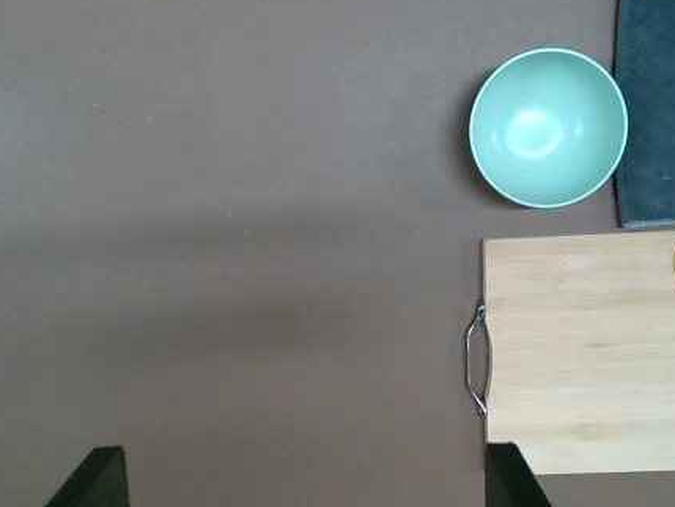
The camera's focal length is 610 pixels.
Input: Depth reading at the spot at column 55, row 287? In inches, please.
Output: 23.8 inches
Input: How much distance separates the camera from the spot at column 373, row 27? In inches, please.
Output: 21.6 inches
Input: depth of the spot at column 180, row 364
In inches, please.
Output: 24.1 inches
